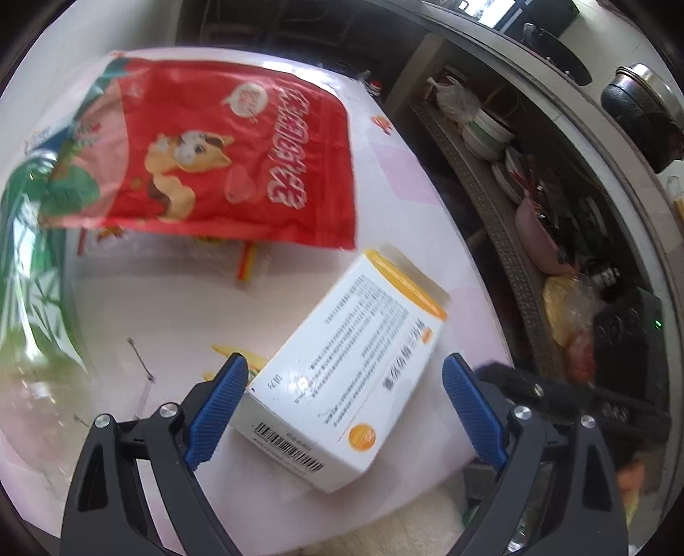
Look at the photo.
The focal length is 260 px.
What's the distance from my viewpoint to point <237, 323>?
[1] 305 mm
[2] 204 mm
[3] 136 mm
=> 3
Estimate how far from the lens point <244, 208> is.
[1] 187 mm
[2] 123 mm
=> 2
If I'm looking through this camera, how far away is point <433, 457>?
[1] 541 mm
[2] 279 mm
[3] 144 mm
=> 3
